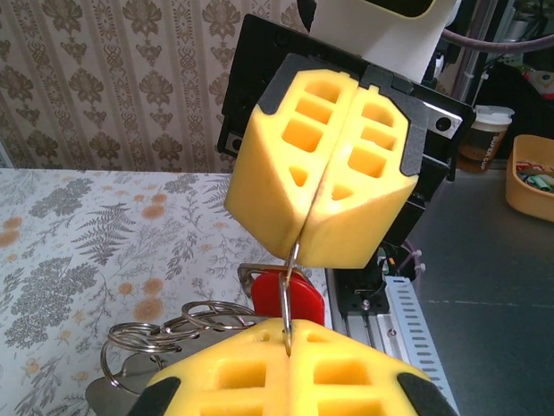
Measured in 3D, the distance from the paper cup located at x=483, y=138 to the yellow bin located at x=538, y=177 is 14.9 cm.
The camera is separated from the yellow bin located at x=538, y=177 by 73.7 cm.
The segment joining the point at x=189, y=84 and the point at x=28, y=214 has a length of 38.6 cm.
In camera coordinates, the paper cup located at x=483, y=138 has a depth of 73.1 cm.
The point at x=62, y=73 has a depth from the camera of 69.0 cm.
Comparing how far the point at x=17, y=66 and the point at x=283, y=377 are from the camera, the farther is the point at x=17, y=66.
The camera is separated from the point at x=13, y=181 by 71.2 cm.
